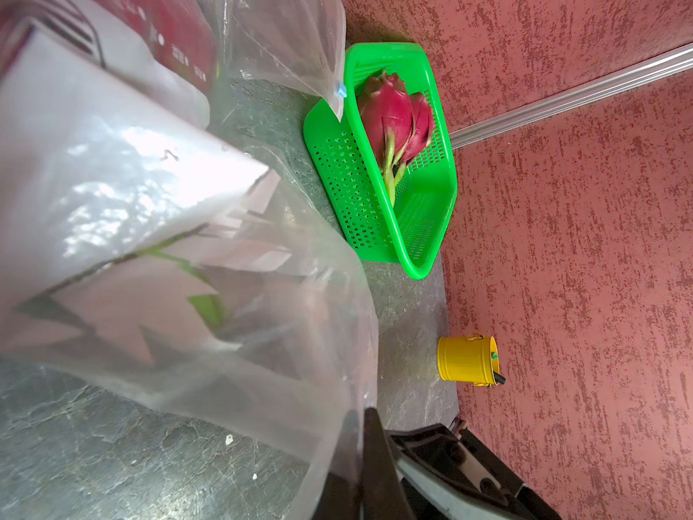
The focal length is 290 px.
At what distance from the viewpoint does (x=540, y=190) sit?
706 mm

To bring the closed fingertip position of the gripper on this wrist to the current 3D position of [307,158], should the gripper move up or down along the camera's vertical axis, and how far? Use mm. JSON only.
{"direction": "up", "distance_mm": 168}

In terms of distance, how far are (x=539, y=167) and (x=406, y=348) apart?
557 millimetres

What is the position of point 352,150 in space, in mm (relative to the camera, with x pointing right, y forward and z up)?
(7, 313, 110)

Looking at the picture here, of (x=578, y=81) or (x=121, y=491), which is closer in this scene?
(x=121, y=491)

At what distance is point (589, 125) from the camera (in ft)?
2.15

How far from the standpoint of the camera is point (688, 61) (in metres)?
0.55

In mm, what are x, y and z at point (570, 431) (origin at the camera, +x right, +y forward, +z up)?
(517, 645, -370)

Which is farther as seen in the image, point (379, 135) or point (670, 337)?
point (670, 337)

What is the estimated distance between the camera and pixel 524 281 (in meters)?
0.72

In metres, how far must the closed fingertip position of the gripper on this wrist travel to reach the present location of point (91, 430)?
0.18

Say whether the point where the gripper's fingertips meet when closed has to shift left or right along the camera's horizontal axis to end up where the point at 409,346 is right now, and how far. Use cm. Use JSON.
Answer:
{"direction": "right", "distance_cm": 11.3}

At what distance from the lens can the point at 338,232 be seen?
15.64 inches

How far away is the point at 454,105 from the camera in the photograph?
0.69 metres

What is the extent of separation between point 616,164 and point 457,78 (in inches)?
16.04

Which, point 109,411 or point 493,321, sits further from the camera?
point 493,321

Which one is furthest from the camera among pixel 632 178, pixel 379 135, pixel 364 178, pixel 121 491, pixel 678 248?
pixel 632 178

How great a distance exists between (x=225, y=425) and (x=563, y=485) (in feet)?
2.68

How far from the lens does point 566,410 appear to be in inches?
25.70

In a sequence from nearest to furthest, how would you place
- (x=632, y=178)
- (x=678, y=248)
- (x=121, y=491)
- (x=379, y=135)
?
(x=121, y=491) → (x=379, y=135) → (x=678, y=248) → (x=632, y=178)

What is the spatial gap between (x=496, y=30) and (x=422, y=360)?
1.903 feet

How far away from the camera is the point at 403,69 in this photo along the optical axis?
0.51m

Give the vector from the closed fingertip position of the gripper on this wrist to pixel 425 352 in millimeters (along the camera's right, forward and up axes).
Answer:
(162, 513, -132)

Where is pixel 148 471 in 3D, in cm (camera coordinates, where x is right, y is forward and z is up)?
(-12.7, 19.6, -12.8)

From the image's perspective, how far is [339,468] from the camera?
0.230 ft

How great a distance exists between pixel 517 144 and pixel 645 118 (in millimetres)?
248

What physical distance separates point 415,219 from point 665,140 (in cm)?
58.2
